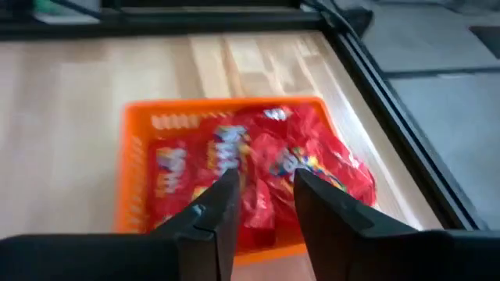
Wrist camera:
forward gap from the fingertips along the gripper's axis to the orange basket at (137,179):
44mm
the orange basket at (137,179) left/right from fingers:
81mm left
